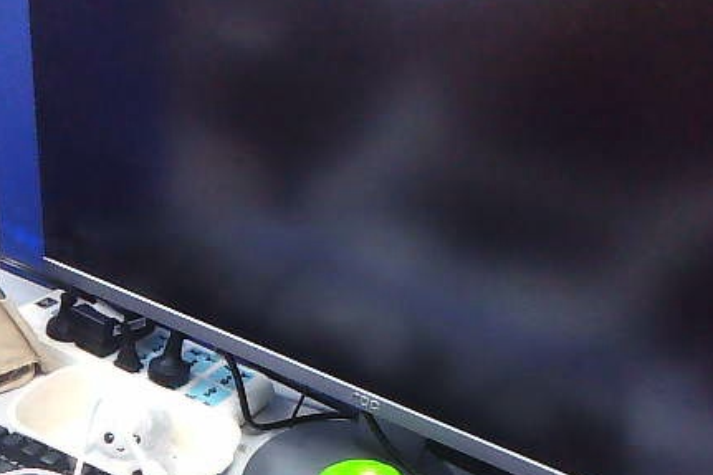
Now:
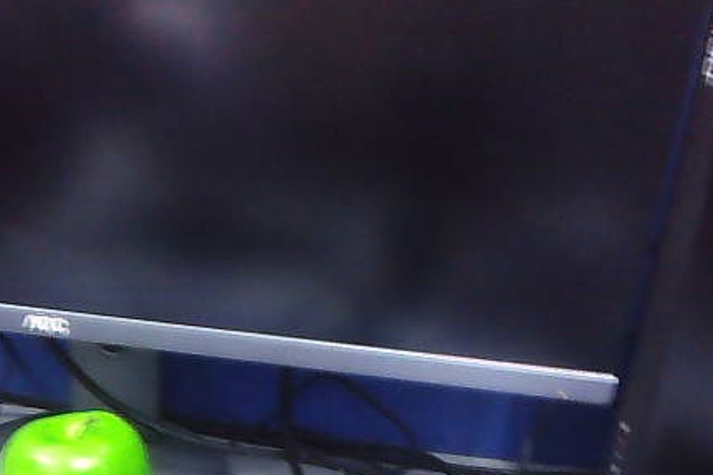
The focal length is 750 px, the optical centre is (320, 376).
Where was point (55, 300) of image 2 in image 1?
[375, 388]
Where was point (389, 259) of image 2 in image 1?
[656, 441]
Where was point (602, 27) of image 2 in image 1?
out of view
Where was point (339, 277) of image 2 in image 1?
[608, 441]
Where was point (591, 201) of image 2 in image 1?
out of view
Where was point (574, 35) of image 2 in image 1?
out of view
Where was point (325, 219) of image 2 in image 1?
[608, 398]
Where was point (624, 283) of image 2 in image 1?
out of view
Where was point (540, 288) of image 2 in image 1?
out of view
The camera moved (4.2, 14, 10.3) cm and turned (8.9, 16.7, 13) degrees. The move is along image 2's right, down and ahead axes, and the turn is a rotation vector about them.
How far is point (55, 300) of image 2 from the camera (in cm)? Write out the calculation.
Same point in image 1: (375, 388)
Lens distortion: small
Corrected for the turn = (375, 388) rotated by (-8.9, -16.7, -13) degrees = (169, 519)
Shift in y = 519 − 300 = 219 px
Pixels from centre = 519 − 376 = 143 px
Depth = (focal length × move down − pixels from centre × move ahead) / shift = (750 × 14 − 143 × 10.3) / 219 = (10500 − 1472.9) / 219 = 9027.1 / 219 = 41.2 cm
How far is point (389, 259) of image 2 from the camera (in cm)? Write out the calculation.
Same point in image 1: (656, 441)
Lens distortion: small
Corrected for the turn = (656, 441) rotated by (-8.9, -16.7, -13) degrees = (441, 501)
Shift in y = 501 − 259 = 242 px
Pixels from centre = 501 − 376 = 125 px
Depth = (focal length × move down − pixels from centre × move ahead) / shift = (750 × 14 − 125 × 10.3) / 242 = (10500 − 1287.5) / 242 = 9212.5 / 242 = 38.1 cm
